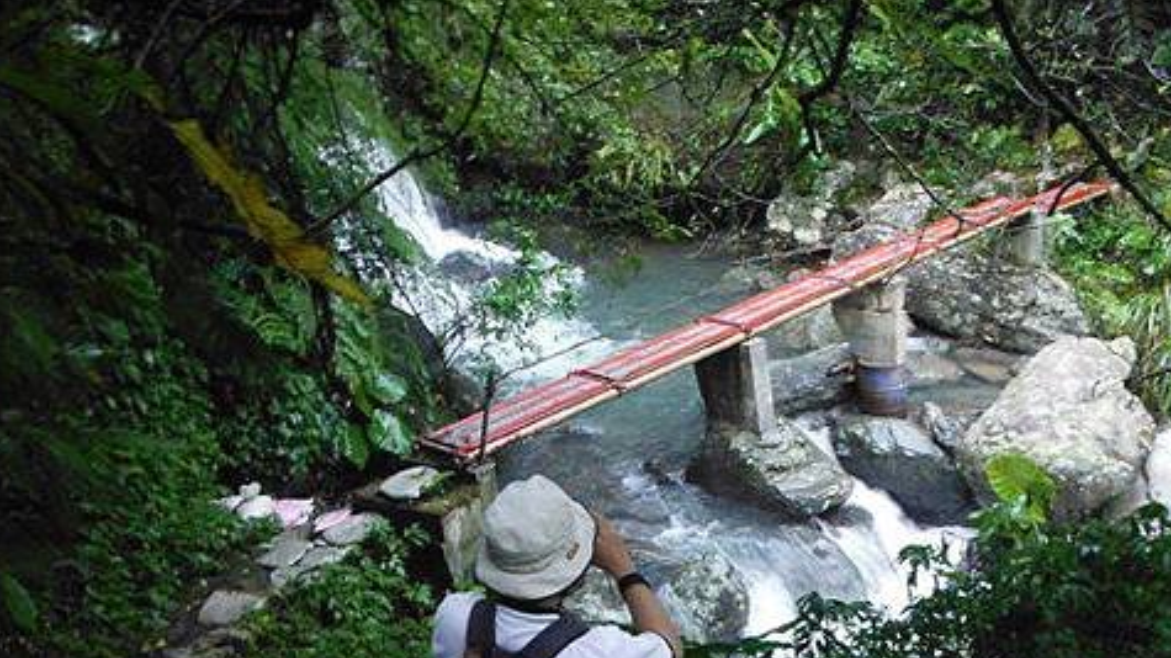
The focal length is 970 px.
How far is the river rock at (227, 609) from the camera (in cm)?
550.0
